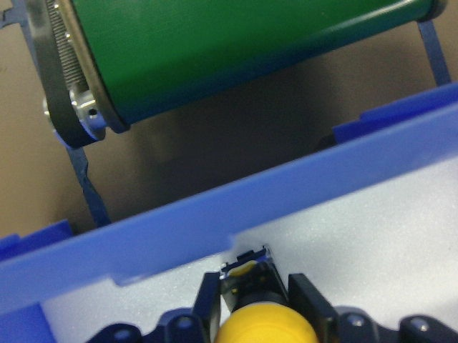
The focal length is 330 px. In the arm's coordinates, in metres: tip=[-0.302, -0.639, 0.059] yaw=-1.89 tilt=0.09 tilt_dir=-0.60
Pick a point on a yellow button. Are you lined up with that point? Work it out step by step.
Yellow button: pixel (266, 321)
Spot straight below the gripper: (247, 261)
Offset right in the picture ≈ -0.001 m
Offset up in the picture ≈ 0.009 m (as if seen from straight overhead; perspective puts the point's pixel below the landing spot)
Picture right, in the arm's axes = (cos(yaw), sin(yaw)) = (cos(-1.89), sin(-1.89)) = (-0.314, -0.949)
Picture up, in the arm's axes = (-sin(yaw), cos(yaw)) = (0.949, -0.314)
Move = offset right * picture right + offset up * picture up = -0.001 * (-0.314, -0.949) + 0.009 * (0.949, -0.314) = (0.009, -0.002) m
Goal = tip + move = (-0.302, -0.639) + (0.009, -0.002) = (-0.293, -0.641) m
Distance to move = sqrt(0.009^2 + (-0.002)^2) = 0.009 m
Lined up (within 0.02 m)? 0.009 < 0.02, so yes
